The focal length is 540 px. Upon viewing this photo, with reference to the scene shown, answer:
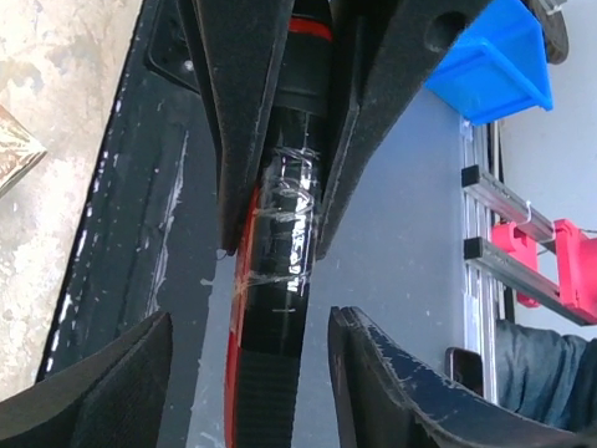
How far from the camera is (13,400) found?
0.08 metres

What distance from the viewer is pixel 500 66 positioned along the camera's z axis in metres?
0.70

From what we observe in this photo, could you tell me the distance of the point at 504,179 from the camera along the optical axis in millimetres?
2771

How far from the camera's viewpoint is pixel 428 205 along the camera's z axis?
0.70 m

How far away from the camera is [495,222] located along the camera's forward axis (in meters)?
0.84

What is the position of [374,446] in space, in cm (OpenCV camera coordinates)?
(1.5, 4.5, 10.8)

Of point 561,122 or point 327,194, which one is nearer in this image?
point 327,194

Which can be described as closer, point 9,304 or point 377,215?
point 9,304

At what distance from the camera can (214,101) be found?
0.369 feet

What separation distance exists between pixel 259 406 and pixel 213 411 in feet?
0.97

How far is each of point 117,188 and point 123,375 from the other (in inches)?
12.25

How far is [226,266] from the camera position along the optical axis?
0.44 m

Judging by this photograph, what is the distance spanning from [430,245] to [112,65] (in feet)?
1.45

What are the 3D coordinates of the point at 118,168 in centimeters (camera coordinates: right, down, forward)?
(-13.4, -4.1, 39.7)

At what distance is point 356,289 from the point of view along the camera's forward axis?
56.1 centimetres

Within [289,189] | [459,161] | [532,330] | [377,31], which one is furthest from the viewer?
[532,330]

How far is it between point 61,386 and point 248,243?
0.06 m

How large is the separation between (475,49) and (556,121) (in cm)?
228.6

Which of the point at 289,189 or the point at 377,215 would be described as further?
the point at 377,215

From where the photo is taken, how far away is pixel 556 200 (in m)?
2.54

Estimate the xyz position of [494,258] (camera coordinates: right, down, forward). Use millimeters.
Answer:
(271, 48, 745)

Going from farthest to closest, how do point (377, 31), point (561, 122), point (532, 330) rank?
1. point (561, 122)
2. point (532, 330)
3. point (377, 31)

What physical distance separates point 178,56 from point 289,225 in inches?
14.69
